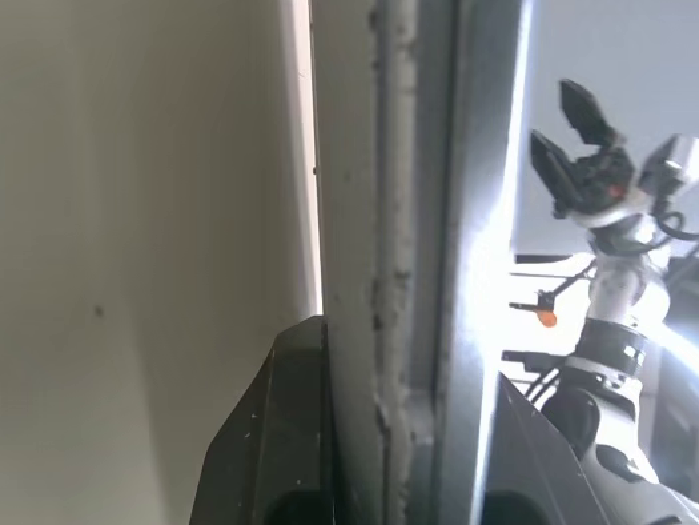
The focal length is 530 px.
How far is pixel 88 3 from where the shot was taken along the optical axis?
0.347 ft

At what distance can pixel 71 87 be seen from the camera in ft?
0.335

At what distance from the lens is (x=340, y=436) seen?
61 mm

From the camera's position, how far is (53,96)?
0.098 meters

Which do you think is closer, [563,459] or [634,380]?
[563,459]

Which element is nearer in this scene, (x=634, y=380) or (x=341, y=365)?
(x=341, y=365)

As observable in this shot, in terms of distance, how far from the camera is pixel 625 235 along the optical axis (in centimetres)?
45.9

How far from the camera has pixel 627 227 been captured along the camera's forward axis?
458 mm

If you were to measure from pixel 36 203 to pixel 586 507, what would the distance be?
100mm

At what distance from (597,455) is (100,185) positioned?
39.2 centimetres

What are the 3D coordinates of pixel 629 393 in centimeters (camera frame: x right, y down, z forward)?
(21.9, 10.3, 42.0)

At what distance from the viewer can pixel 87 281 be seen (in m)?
0.105

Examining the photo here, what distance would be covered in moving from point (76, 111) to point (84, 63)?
0.41 inches

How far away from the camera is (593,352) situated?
1.440 ft

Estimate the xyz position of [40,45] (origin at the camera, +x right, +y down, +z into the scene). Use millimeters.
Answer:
(-57, -40, 95)

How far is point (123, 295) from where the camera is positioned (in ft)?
0.370

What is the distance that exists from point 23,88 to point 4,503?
0.244 feet

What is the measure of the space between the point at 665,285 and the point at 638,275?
0.096ft

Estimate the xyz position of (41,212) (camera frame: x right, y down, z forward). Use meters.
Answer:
(-0.058, -0.009, 0.096)
